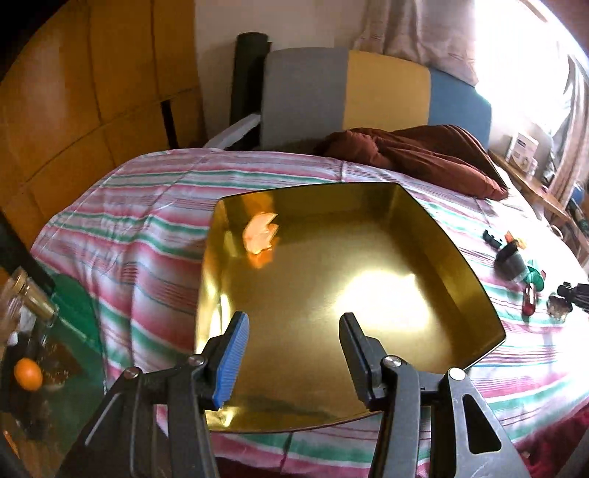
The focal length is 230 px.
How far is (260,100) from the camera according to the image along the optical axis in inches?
36.69

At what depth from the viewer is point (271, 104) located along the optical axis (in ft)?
2.836

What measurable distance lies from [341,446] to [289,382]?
7.8 cm

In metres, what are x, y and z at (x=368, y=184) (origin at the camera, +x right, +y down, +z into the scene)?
(0.113, -0.109, 0.312)

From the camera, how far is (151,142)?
83.4 cm

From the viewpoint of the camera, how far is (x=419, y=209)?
27.6cm

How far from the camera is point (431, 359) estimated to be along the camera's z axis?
0.608 ft

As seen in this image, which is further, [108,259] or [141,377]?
[108,259]

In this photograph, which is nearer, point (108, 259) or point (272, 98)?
point (108, 259)

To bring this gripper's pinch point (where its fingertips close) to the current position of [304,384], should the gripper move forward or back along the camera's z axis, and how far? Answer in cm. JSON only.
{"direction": "forward", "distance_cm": 5.1}

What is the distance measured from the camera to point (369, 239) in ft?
0.999

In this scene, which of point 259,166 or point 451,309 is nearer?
point 451,309

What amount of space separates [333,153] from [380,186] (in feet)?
0.779

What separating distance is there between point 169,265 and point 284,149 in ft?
2.911

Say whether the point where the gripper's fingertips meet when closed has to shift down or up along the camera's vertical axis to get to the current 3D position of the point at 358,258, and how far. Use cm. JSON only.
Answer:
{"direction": "up", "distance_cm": 3.3}

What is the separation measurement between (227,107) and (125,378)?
1.485 m

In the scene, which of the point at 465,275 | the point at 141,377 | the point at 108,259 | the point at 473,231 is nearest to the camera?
the point at 141,377

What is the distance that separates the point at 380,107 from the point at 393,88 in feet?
0.396

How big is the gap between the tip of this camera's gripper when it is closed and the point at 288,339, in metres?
0.093

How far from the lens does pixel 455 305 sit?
22.2 centimetres

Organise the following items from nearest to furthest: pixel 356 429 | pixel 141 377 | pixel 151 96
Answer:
1. pixel 141 377
2. pixel 356 429
3. pixel 151 96

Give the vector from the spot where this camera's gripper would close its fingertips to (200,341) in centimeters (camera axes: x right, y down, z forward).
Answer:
(-7.3, 3.3, 3.2)

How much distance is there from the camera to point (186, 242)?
31.1 centimetres

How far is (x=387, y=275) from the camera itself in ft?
0.860

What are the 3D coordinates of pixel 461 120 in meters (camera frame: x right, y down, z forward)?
(0.780, -0.630, 0.673)

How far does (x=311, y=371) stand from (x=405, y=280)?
16.0 cm

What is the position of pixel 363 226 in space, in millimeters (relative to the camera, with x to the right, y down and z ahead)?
(107, -46, 325)
